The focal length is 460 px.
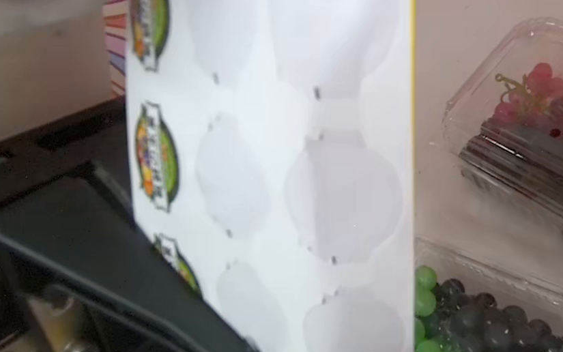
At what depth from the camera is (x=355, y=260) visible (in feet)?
0.281

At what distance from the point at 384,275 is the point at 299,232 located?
18 millimetres

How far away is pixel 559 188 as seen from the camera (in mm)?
302

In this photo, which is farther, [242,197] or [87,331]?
[87,331]

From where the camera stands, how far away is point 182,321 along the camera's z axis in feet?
0.378

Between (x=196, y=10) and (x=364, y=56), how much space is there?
3.7 centimetres

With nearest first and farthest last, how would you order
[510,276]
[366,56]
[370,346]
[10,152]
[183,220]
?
[366,56] < [370,346] < [183,220] < [10,152] < [510,276]

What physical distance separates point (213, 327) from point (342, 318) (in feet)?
0.120

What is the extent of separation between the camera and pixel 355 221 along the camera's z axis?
83mm

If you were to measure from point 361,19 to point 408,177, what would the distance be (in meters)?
0.026

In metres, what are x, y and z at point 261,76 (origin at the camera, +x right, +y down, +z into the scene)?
(-0.003, -0.016, 0.084)

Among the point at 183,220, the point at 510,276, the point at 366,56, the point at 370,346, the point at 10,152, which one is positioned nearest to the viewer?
the point at 366,56

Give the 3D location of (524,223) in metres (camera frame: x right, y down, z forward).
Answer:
(0.210, 0.038, 0.360)

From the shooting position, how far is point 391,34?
0.070 m

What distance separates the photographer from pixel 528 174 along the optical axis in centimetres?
32.0

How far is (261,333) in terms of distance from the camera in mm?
107

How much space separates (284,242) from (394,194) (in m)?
0.024

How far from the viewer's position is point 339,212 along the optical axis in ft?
0.271

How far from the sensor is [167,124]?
11.0 cm

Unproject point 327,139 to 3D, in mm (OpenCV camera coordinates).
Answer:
(8, -6, 78)

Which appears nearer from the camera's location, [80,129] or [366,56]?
[366,56]

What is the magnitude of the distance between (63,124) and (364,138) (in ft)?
0.327
